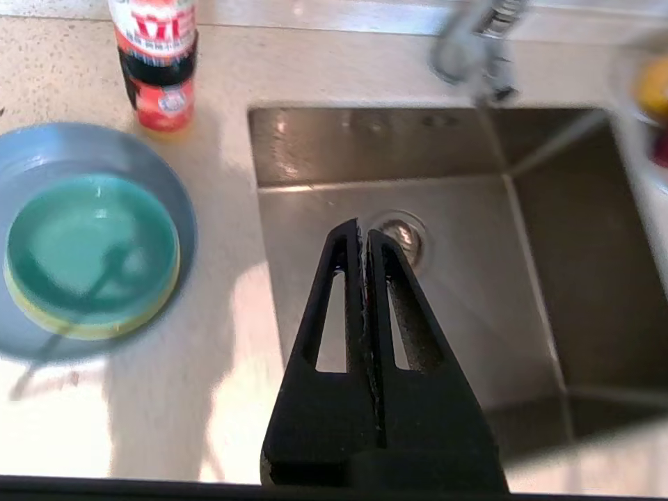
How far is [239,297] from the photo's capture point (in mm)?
414

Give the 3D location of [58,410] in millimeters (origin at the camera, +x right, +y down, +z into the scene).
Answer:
(-214, 124, 341)

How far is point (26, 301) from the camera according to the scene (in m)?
0.300

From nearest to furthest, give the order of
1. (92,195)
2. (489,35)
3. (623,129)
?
(92,195) < (489,35) < (623,129)

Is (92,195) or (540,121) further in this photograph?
(540,121)

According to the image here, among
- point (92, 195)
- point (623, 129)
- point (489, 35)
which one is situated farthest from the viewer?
point (623, 129)

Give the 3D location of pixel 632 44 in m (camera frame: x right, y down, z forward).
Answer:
(0.440, -0.305, 0.691)

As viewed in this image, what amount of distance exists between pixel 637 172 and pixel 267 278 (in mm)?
534

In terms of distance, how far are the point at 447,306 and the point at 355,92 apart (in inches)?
14.76

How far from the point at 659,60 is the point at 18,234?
2.602 feet

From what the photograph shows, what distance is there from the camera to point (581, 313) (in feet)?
2.342

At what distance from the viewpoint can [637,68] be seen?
66.8 centimetres

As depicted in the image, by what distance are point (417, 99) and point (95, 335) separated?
0.434 metres

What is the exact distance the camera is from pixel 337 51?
21.06 inches

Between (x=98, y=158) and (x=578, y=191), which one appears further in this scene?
(x=578, y=191)

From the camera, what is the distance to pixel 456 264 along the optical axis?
2.493ft

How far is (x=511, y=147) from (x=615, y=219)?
182mm

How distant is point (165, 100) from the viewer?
1.199ft

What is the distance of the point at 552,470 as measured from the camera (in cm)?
45.7

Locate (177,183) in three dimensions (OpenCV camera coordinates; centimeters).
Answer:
(-13.9, -5.9, 39.9)

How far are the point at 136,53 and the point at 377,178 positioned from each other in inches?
18.13

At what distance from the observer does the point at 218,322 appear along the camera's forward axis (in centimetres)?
40.0

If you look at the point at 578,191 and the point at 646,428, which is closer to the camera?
the point at 646,428
